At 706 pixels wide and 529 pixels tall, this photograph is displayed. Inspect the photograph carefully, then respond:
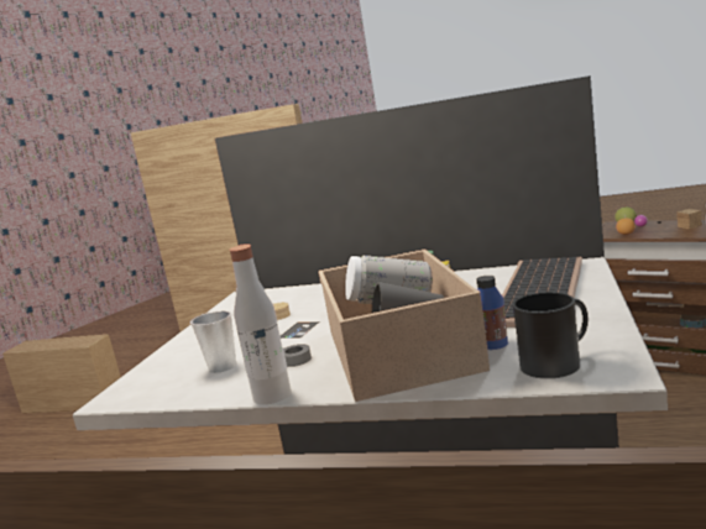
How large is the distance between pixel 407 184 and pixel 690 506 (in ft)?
3.641

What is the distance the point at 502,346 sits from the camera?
97.7cm

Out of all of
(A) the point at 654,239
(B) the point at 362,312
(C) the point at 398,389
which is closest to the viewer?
(C) the point at 398,389

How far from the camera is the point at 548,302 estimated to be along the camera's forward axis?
905 mm

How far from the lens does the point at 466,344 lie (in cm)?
89.4

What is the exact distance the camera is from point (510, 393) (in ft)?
2.735

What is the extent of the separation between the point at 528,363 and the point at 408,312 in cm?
17.9

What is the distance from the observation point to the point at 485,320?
968 mm

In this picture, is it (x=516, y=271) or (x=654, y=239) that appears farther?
(x=654, y=239)

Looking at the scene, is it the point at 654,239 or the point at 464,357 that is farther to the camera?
the point at 654,239

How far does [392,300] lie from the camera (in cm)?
96.4

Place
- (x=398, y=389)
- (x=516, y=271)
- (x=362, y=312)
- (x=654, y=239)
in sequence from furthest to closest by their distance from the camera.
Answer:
(x=654, y=239) → (x=516, y=271) → (x=362, y=312) → (x=398, y=389)

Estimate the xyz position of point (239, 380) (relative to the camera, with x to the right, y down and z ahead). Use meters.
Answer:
(-0.185, 0.188, 1.037)

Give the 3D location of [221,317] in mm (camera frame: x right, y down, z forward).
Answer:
(-229, 92, 1115)

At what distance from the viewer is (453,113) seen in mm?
1427

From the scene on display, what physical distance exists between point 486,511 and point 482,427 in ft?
3.842

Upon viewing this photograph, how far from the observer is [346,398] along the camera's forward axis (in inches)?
35.57

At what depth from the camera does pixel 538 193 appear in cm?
142.9

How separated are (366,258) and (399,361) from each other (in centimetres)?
21.8

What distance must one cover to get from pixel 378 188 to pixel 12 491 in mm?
1057

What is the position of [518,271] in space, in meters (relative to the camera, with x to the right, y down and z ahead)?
(0.339, 0.014, 1.290)

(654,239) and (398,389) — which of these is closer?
(398,389)

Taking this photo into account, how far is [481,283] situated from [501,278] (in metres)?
0.374
